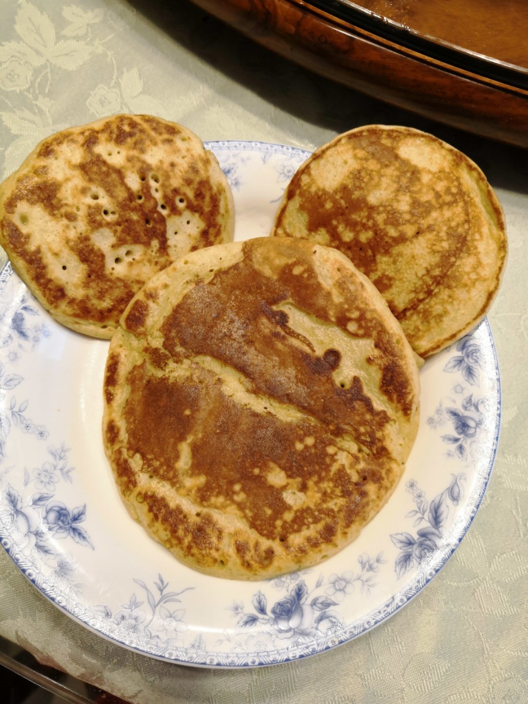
[request] what depth is the pancake @ (257,406) at
I need it in centimeters.
[reply] 36.2
[request] For this image, determine the depth of point (11,33). I need it in centimeters.
[reply] 47.5
[request] What is the depth value of point (443,230) (centimeters)?
[reply] 36.1
